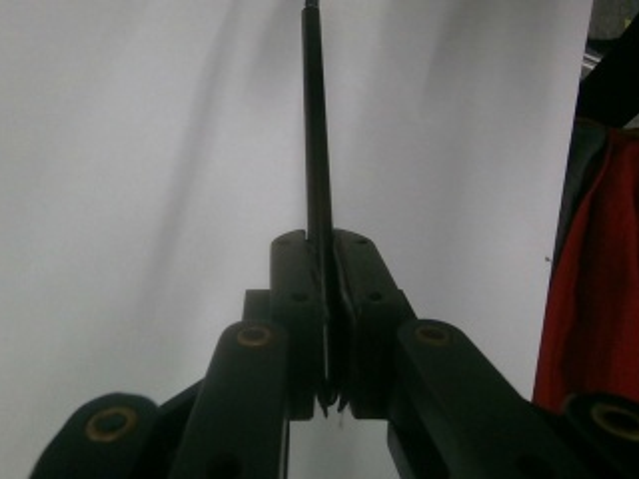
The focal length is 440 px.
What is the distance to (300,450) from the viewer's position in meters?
0.144

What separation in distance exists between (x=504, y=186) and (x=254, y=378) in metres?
0.167

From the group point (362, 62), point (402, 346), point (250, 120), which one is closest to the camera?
point (402, 346)

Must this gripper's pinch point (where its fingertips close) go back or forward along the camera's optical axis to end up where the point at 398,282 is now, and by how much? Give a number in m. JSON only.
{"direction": "forward", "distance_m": 0.057}

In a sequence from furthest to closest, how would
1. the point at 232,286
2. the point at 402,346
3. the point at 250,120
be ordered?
the point at 250,120 → the point at 232,286 → the point at 402,346

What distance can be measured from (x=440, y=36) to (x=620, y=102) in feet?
1.081

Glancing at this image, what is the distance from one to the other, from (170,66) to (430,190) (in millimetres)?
120

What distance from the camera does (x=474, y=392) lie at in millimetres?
61

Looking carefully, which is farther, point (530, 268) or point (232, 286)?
point (530, 268)

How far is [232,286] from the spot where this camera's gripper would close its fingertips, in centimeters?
5.1

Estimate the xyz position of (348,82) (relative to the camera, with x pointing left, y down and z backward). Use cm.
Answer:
(-1.2, -6.9, -19.3)

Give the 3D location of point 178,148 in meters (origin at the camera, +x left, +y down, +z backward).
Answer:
(0.055, -0.035, -0.164)

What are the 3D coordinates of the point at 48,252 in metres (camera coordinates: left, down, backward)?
(0.094, 0.005, -0.141)

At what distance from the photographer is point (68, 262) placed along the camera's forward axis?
0.142m

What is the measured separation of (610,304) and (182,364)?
0.212 meters

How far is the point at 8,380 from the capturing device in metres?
0.127

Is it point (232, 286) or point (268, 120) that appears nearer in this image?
point (232, 286)

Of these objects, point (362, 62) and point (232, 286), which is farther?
point (362, 62)

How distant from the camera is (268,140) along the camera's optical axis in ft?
0.575

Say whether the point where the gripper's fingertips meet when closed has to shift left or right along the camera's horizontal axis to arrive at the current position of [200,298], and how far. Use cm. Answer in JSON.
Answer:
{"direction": "left", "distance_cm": 4.1}

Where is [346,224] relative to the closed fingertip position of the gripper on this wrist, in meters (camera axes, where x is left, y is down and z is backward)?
(-0.012, -0.013, -0.059)

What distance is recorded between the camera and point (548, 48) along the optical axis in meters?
0.230

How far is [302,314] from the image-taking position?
0.080m

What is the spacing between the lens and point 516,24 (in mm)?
230

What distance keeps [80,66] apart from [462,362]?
175 mm

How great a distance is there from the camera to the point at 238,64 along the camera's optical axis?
0.182 metres

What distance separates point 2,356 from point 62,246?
40 mm
